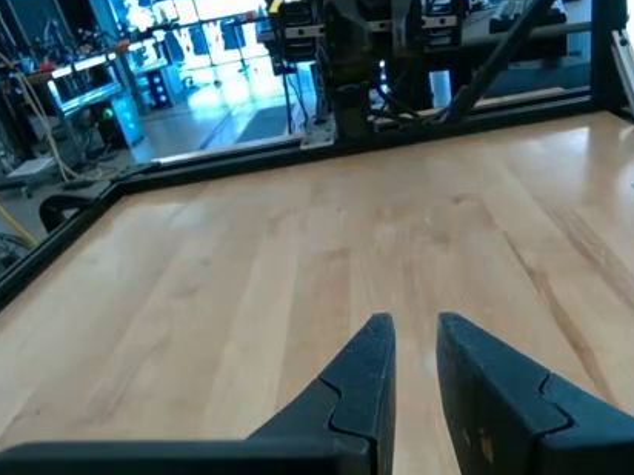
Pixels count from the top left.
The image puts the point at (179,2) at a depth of 4758 mm.
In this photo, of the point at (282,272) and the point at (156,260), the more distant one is the point at (156,260).
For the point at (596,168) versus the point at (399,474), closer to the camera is the point at (399,474).
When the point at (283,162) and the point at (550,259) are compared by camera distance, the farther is the point at (283,162).
